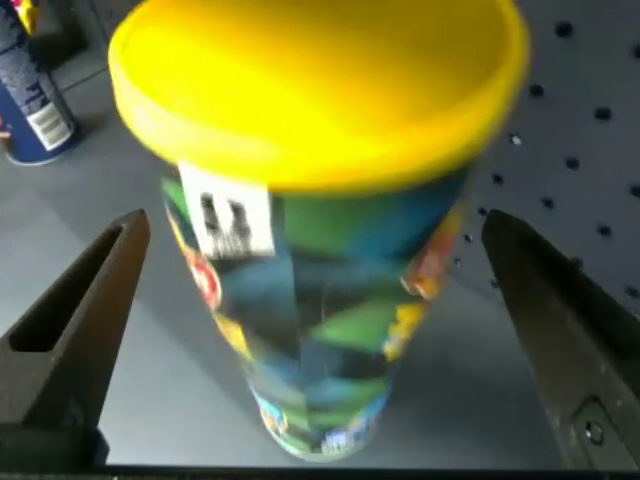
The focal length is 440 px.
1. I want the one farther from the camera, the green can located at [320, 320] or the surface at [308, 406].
surface at [308, 406]
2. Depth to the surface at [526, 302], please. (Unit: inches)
4.1
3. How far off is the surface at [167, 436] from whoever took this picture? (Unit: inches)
8.8
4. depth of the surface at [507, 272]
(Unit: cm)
11.3
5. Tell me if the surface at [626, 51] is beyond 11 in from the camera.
no
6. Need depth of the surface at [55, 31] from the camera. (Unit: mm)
440
